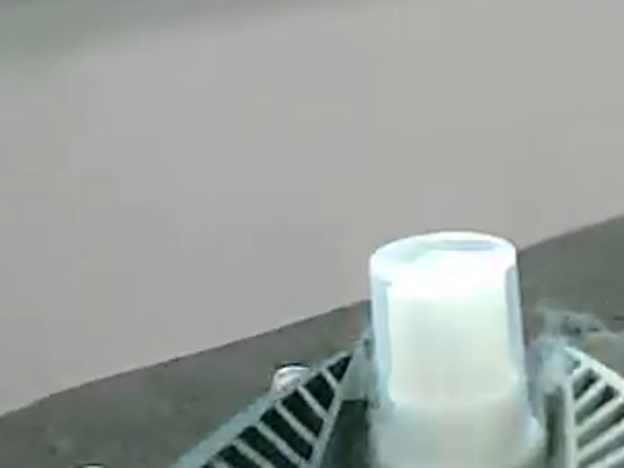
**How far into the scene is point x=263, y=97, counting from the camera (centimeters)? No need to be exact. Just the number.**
49

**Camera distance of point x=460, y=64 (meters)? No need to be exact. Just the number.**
0.53

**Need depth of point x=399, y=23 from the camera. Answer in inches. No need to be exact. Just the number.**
20

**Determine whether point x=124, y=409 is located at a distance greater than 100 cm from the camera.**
No.

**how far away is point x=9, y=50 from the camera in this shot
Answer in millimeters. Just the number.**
426

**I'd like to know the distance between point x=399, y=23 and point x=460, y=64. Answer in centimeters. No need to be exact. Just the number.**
5

